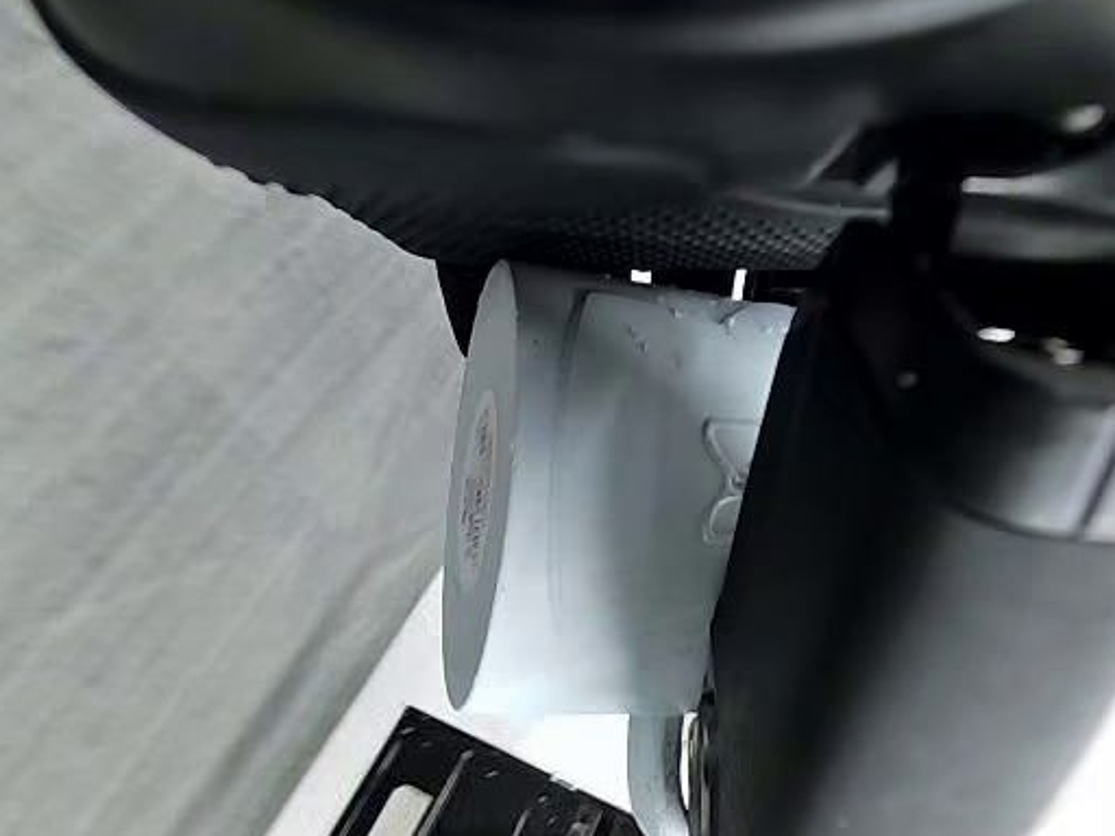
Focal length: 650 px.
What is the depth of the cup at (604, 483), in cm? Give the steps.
True span ≈ 5.3 cm
Endpoints: (567, 713), (638, 281)
Span in the image = √((638 − 567)² + (713 − 281)²) = 438 px
Depth = focal length × true span / span in the image = 650 × 5.3 / 438 = 7.9 cm
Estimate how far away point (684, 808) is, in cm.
8.0
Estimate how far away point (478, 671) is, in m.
0.07
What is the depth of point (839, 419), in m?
0.05
